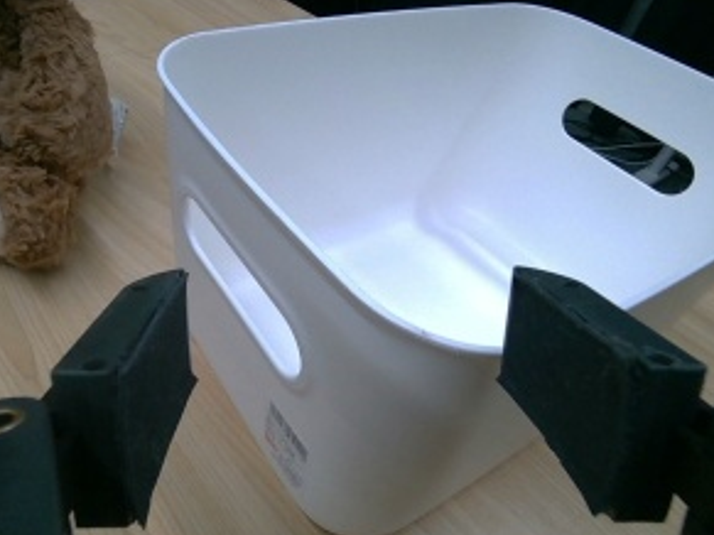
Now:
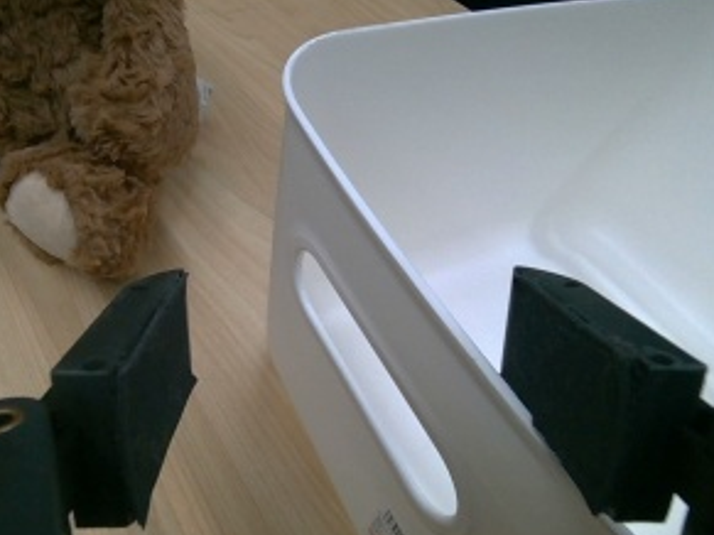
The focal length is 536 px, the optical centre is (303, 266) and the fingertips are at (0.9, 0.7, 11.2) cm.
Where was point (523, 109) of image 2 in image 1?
[384, 101]
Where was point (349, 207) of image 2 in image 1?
[227, 168]
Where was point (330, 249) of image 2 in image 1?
[211, 195]
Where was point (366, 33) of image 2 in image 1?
[230, 33]
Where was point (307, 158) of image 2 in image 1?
[186, 124]
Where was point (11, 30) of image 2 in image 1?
out of view
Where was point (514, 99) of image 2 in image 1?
[374, 92]
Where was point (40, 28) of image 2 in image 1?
out of view
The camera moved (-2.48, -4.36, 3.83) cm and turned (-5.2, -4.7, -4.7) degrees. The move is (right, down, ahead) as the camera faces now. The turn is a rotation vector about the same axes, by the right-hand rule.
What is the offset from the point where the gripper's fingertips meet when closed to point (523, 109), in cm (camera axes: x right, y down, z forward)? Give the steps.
In image 1: (384, 101)
Lens distortion: small
Corrected for the turn = (384, 101) rotated by (5.2, 4.7, 4.7) degrees = (449, 52)
Shift in x = 449 − 523 = -74 px
Pixels from centre = 449 − 303 = 146 px
Depth = (focal length × move right − pixels from centre × move ahead) / shift = (536 × (-2.48) − 146 × 3.83) / (-74) = (-1329.28 − 559.18) / (-74) = -1888.46 / (-74) = 25.5 cm
Right of the camera ≈ 10.6 cm
Down from the camera ≈ -7.6 cm
Offset = (right, down, depth) − fingertips = (10.6, -7.6, 25.5) − (0.9, 0.7, 11.2) = (9.7, -8.3, 14.3) cm
Between the fingers? no
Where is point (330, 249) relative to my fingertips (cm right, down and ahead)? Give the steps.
In image 1: (211, 195)
Lens distortion: small
Corrected for the turn = (211, 195) rotated by (5.2, 4.7, 4.7) degrees = (263, 140)
Shift in y = 140 − 249 = -109 px
Pixels from centre = 140 − 266 = -126 px
Depth = (focal length × move down − pixels from centre × move ahead) / shift = (536 × (-4.36) − (-126) × 3.83) / (-109) = (-2336.96 − (-482.58)) / (-109) = -1854.38 / (-109) = 17.0 cm
Right of the camera = (x − centre x) × depth / focal length = (330 − 303) × 17.0 / 536 = 0.9 cm
Down from the camera = (y − centre y) × depth / focal length = (249 − 266) × 17.0 / 536 = -0.5 cm
Offset = (right, down, depth) − fingertips = (0.9, -0.5, 17.0) − (0.9, 0.7, 11.2) = (0.0, -1.2, 5.8) cm
Between the fingers? no
